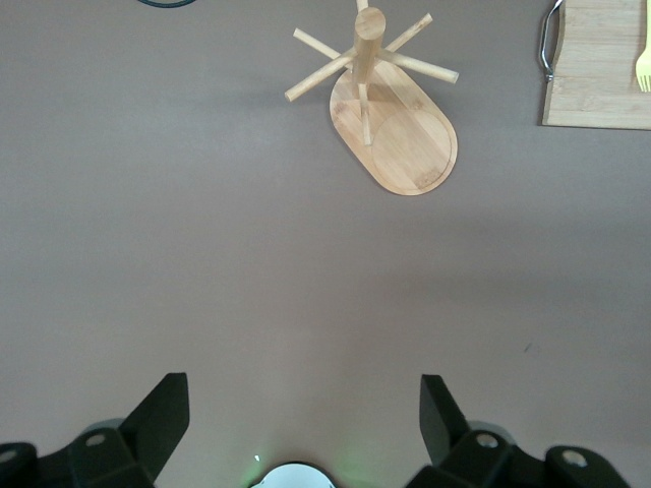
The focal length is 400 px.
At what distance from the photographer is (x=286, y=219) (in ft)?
2.078

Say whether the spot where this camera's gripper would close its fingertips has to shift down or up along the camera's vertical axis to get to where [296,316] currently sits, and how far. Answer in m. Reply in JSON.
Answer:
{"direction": "down", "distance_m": 0.053}

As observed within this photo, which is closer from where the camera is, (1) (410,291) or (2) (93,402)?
(1) (410,291)

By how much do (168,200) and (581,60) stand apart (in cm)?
65.0

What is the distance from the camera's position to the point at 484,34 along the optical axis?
0.567 meters

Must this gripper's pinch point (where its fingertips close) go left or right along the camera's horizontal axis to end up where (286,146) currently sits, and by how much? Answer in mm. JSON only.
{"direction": "left", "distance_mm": 55}

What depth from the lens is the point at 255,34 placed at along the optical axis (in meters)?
0.580

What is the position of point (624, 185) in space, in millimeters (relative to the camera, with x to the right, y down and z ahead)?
(454, -97, 600)

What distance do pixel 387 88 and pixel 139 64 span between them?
0.377 metres

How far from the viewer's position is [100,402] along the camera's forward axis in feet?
2.348

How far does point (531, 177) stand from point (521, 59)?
173 mm

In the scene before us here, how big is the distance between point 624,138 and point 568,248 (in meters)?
0.180

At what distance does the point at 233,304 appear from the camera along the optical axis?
666 millimetres

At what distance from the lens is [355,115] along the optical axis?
588mm

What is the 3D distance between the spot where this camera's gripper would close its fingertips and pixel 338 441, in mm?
619

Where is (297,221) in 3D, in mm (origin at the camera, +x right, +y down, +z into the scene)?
(-50, -44, 633)

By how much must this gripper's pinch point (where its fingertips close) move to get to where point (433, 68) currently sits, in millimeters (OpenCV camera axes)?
(104, -222, 184)

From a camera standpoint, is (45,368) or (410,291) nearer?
(410,291)

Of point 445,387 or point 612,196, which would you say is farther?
point 612,196

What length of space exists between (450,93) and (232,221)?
0.389m

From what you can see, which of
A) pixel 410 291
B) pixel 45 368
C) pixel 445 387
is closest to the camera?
pixel 445 387

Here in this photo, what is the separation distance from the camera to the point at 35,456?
0.350 ft

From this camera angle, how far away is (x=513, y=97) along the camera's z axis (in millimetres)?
582

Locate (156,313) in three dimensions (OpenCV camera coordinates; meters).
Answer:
(-0.297, 0.112, 0.676)

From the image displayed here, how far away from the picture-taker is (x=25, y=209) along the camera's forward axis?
0.648 metres

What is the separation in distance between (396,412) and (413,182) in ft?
1.316

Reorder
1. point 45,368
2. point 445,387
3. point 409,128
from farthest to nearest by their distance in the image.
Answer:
point 45,368 → point 409,128 → point 445,387
